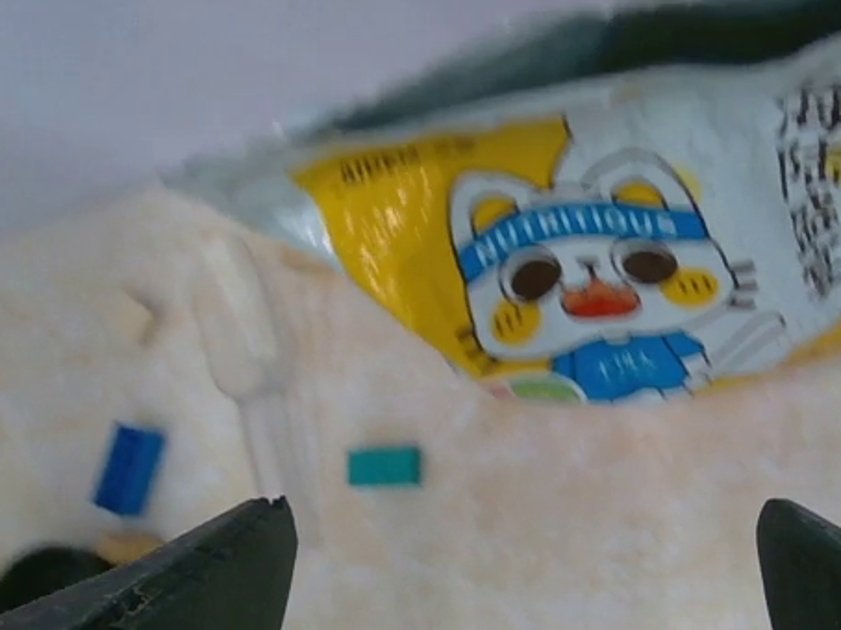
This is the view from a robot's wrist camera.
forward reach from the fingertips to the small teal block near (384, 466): 230 millimetres
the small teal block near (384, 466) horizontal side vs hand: left
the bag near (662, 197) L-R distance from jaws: right 47 millimetres
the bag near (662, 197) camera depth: 282 millimetres
